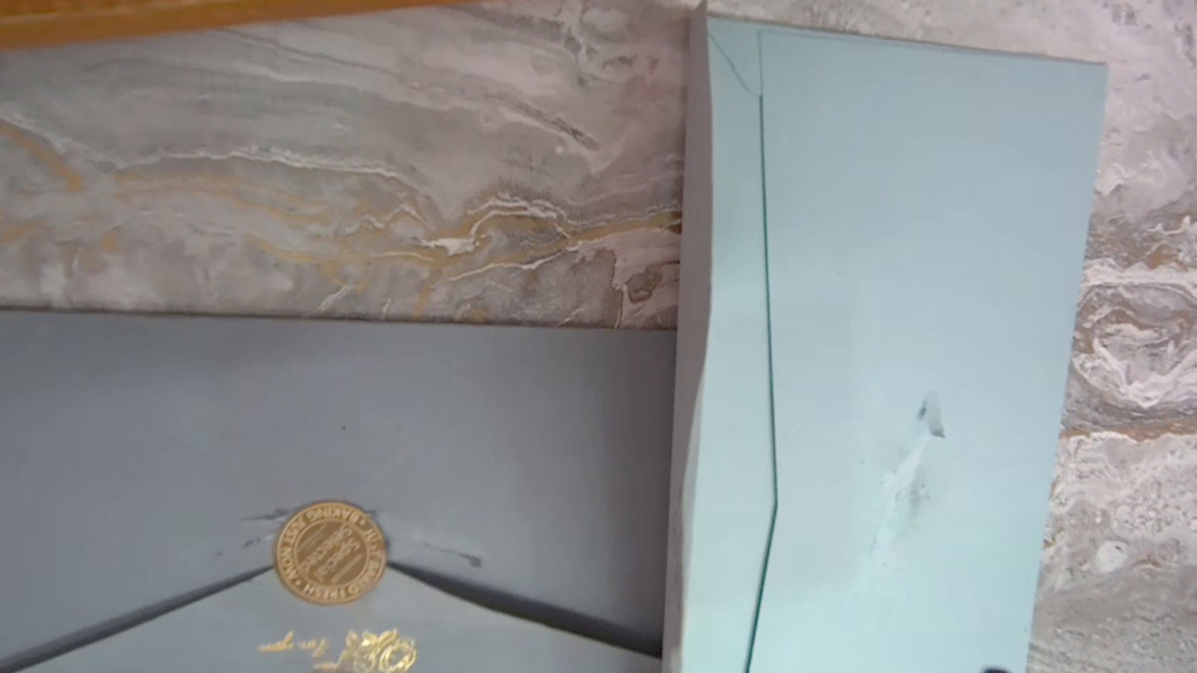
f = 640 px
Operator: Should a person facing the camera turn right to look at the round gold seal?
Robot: yes
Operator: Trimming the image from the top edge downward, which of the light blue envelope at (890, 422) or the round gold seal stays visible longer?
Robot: the round gold seal
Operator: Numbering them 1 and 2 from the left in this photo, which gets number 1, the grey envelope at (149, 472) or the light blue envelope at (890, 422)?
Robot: the grey envelope
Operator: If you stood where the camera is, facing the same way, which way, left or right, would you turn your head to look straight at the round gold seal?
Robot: left
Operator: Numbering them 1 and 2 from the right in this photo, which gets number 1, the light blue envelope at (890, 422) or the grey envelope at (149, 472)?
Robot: the light blue envelope
